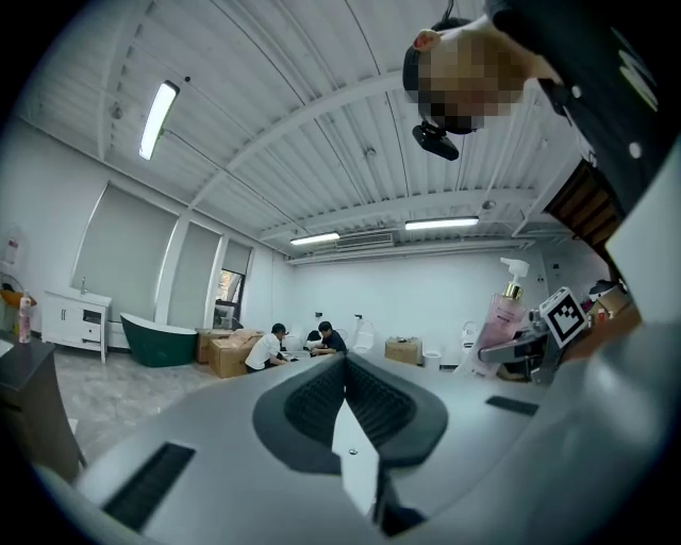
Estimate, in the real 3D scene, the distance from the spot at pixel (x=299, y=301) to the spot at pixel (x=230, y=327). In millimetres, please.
1992 mm
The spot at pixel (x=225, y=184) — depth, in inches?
81.8 in
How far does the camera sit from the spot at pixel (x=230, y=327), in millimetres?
3333 mm
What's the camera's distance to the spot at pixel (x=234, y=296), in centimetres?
355.1 cm
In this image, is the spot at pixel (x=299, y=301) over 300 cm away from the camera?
Yep
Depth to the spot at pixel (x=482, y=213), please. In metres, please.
2.235 m
